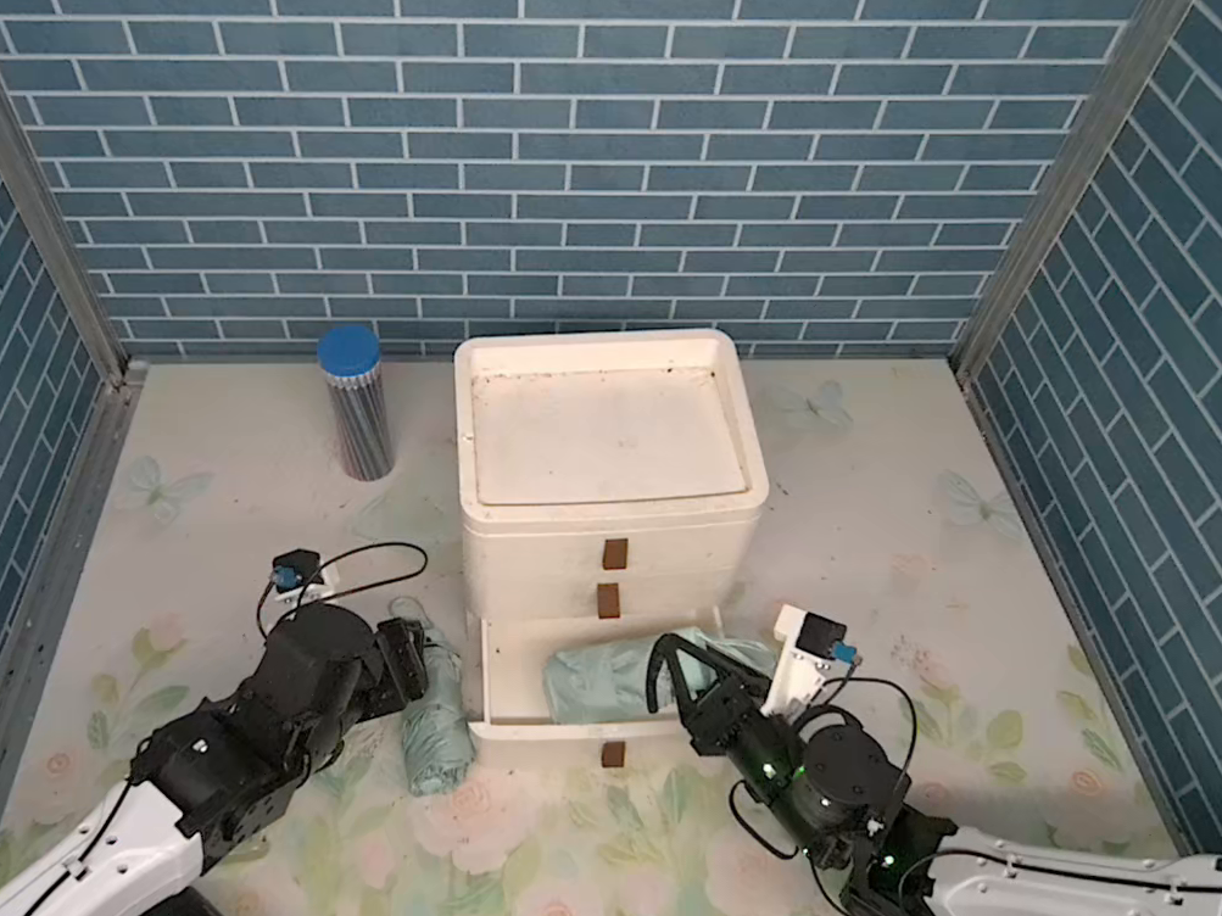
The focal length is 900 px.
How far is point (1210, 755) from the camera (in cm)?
85.2
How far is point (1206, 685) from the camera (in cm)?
85.7
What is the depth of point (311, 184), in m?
1.06
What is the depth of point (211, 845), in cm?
54.2
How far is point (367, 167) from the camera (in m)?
1.04
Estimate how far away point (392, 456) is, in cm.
114.4
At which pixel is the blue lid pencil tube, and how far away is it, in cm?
(349, 356), 96.1 cm
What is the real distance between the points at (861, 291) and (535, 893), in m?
0.84
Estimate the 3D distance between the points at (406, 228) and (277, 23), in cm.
27.6
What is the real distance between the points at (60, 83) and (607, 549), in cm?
75.6
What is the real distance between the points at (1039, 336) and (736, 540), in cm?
60.3
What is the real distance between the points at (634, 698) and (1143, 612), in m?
0.58
